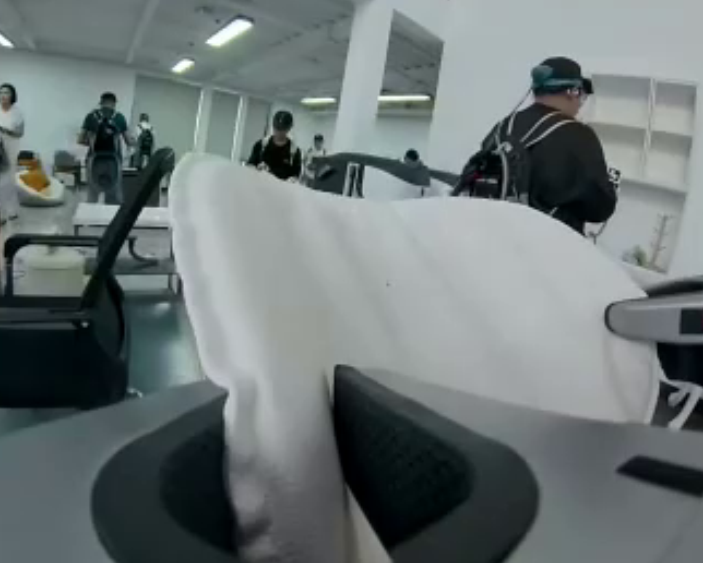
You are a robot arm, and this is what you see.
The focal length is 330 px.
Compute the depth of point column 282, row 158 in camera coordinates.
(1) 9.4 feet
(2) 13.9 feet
(1)
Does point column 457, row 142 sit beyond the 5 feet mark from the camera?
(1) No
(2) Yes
(2)
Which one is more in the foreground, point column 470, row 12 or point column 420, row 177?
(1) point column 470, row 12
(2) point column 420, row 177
(2)
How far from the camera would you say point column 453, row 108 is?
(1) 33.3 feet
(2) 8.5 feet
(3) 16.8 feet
(2)
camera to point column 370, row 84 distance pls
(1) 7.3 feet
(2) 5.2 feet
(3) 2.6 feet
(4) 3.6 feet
(1)
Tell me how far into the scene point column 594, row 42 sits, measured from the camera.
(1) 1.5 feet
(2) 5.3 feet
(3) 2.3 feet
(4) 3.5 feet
(2)
